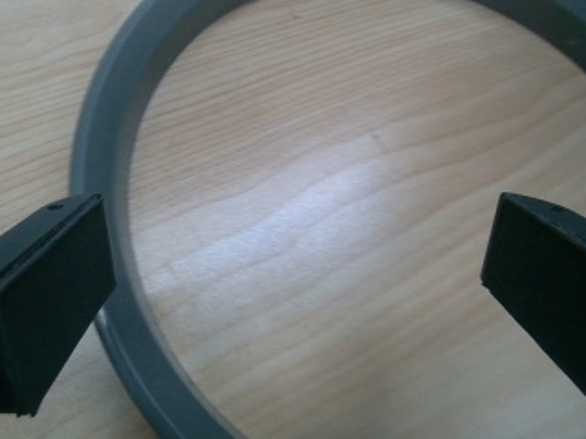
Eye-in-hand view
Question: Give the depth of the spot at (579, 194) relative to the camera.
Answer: roughly 173 mm

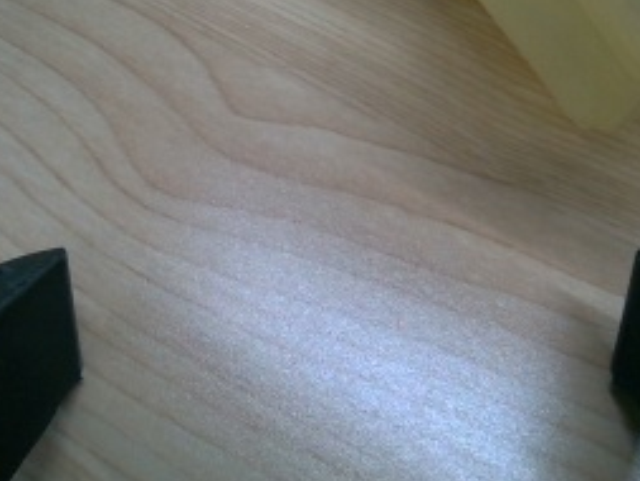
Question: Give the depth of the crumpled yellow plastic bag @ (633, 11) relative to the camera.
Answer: roughly 102 mm

